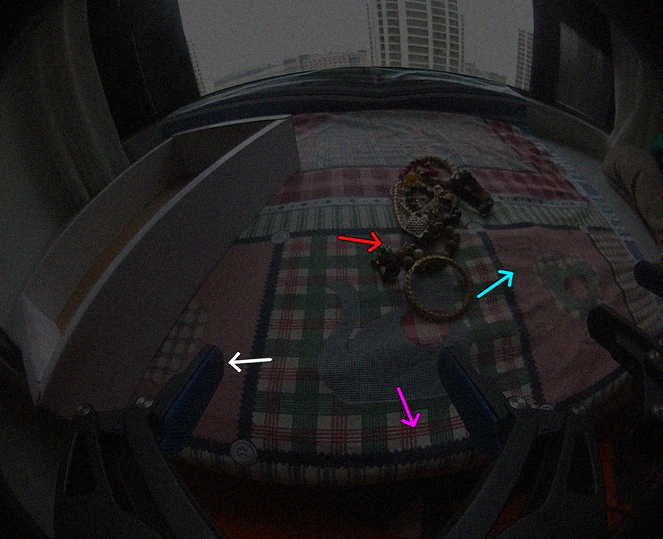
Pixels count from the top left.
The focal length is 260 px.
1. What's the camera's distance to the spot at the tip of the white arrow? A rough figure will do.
Around 20cm.
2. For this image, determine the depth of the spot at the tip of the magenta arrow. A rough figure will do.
Around 16cm.
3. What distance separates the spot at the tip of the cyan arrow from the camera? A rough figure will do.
Around 23cm.
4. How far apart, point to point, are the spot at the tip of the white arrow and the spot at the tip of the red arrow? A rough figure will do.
Around 20cm.
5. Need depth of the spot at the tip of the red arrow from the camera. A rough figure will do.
Around 28cm.
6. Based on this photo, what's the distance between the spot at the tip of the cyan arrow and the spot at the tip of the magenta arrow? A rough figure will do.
Around 19cm.
